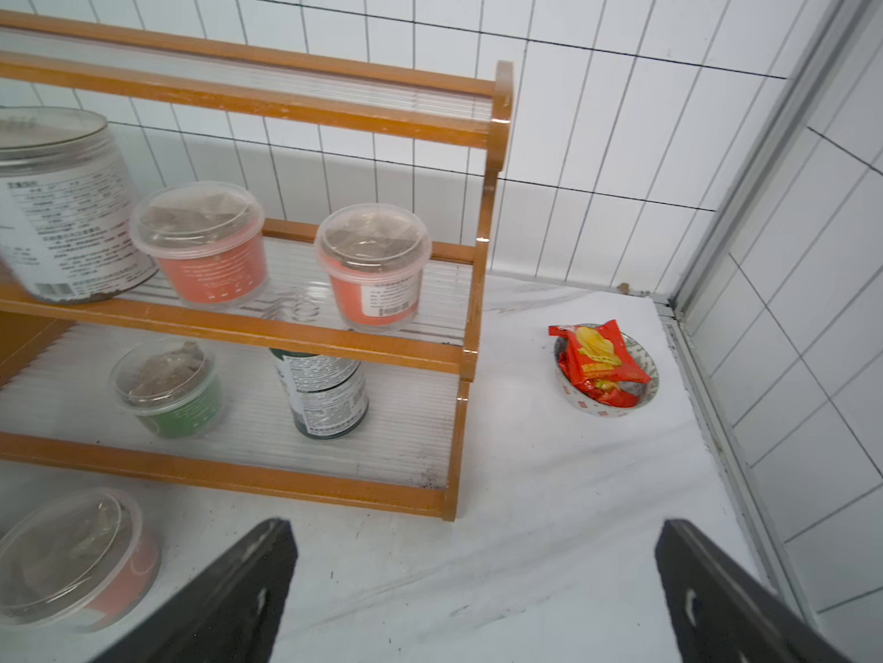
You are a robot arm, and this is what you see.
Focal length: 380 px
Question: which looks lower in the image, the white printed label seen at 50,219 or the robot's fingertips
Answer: The robot's fingertips

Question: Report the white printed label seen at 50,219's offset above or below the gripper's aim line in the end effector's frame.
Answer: 3.6 cm up

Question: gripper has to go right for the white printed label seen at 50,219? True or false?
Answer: False

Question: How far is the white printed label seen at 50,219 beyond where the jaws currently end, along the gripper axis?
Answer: ~17.1 cm

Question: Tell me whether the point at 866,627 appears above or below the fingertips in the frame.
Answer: Below

